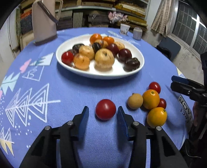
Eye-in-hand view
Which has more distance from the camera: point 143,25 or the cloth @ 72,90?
point 143,25
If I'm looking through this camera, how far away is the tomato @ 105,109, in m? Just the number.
0.106
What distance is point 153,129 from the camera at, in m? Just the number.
0.064
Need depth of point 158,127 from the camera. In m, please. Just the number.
0.062
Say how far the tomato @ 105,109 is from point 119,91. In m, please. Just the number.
0.067
